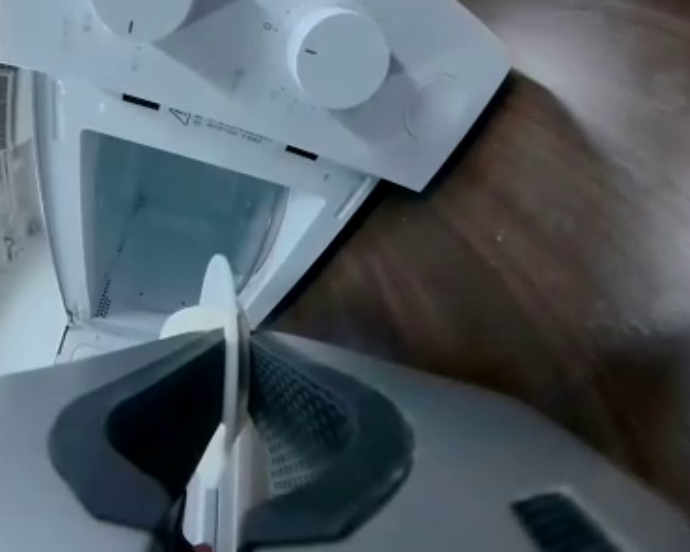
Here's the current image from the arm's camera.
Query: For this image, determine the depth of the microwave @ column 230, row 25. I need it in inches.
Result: Around 2.8 inches.
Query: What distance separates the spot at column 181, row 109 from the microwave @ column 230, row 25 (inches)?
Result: My estimate is 1.7 inches.
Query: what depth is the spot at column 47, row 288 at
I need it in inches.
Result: Maybe 98.1 inches.
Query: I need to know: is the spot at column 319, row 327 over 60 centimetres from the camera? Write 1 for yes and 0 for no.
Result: 0
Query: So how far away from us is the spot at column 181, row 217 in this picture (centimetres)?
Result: The camera is 46.2 centimetres from the spot at column 181, row 217.
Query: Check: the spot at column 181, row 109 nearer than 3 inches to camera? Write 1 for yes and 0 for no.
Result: 0
